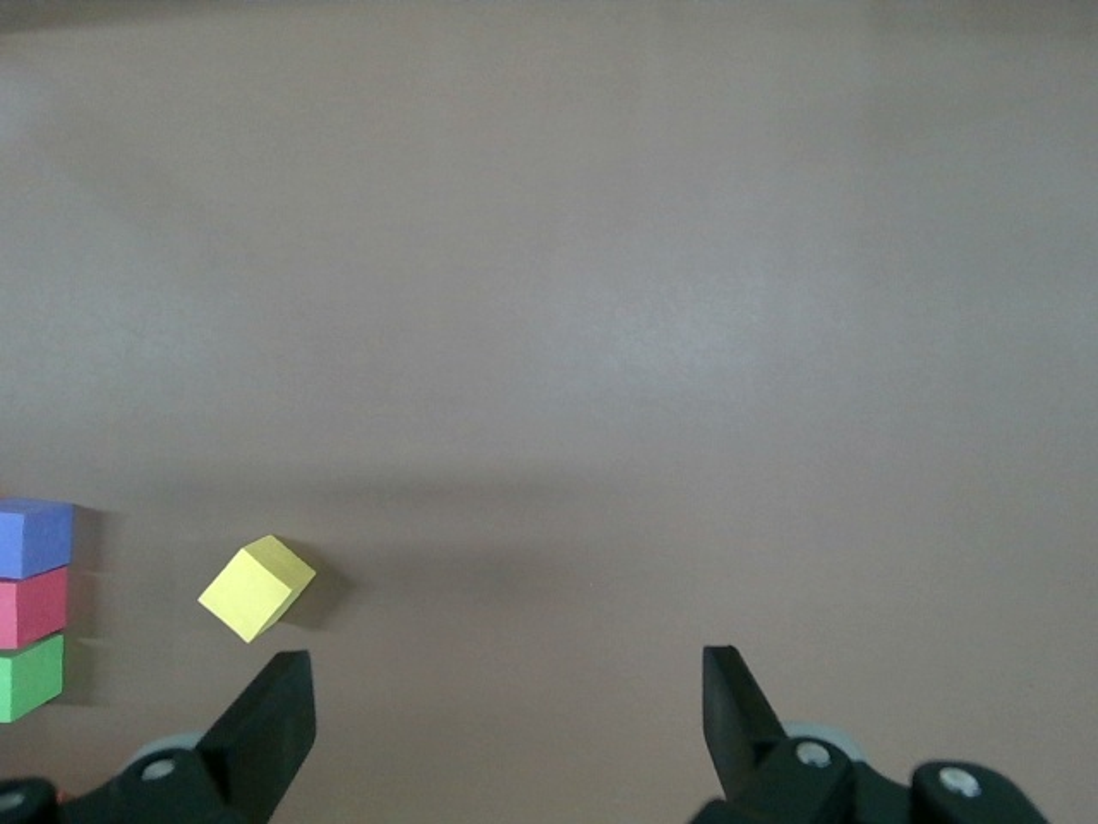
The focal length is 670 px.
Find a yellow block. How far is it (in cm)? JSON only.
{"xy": [258, 587], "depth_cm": 58.1}
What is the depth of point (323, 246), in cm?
62.8
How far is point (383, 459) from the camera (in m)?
0.633
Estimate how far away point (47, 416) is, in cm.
64.5
